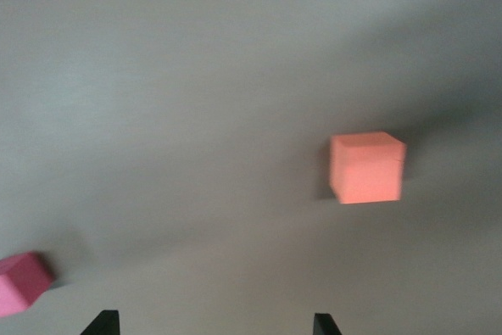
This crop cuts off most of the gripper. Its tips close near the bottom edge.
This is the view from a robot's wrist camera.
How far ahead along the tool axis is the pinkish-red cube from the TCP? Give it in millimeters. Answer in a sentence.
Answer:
Depth-wise, along the approach, the pinkish-red cube lies in front of the fingers by 256mm.
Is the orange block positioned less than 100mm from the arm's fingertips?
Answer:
Nope
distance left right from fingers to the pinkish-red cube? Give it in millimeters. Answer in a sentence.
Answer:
To be in line with the pinkish-red cube, the fingertips should slide 286mm to the left.
